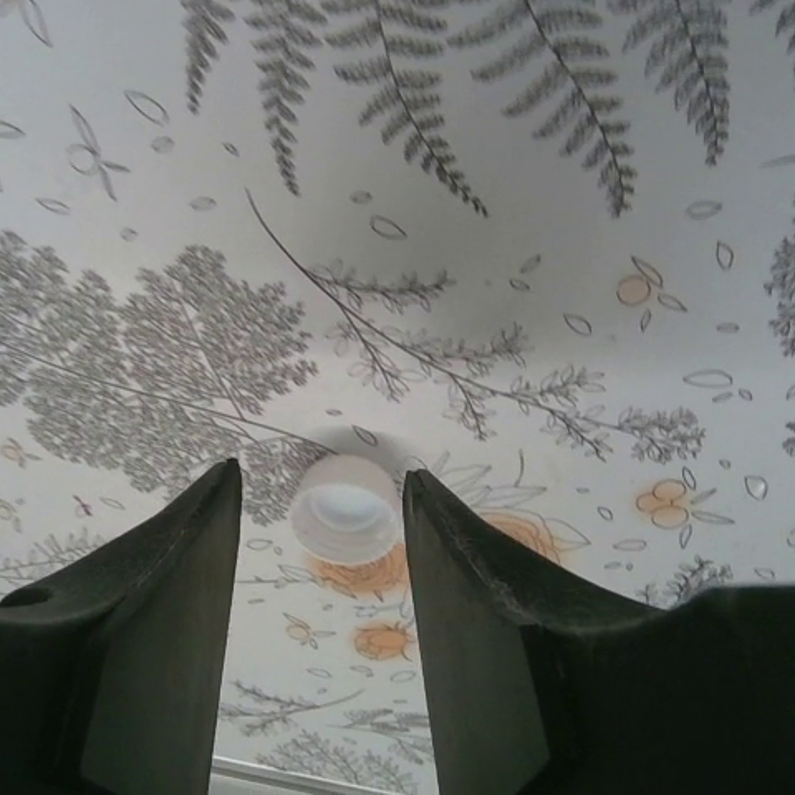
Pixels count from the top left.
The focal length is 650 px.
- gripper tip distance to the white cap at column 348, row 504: 4.4 cm.
